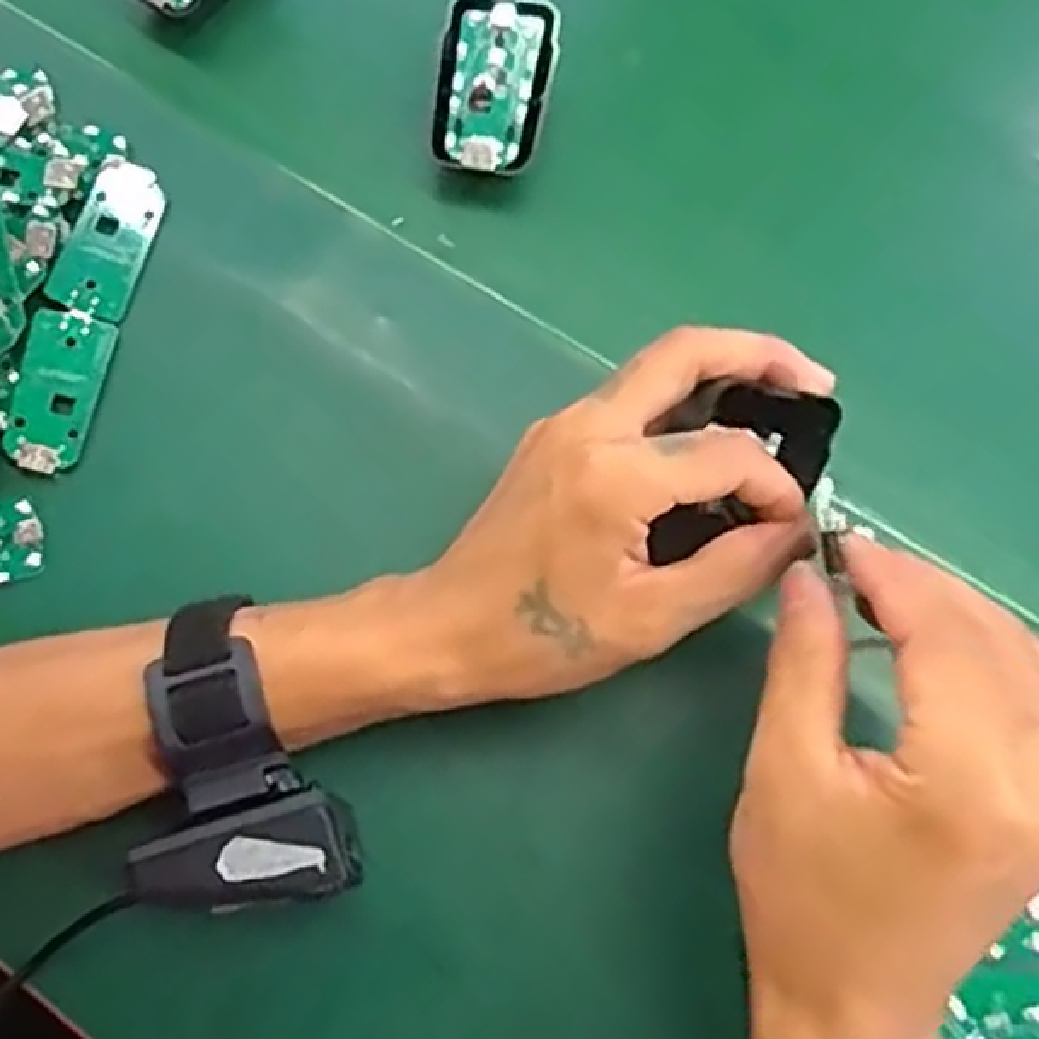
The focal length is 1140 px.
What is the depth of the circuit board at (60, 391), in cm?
43.6
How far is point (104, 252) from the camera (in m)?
0.45
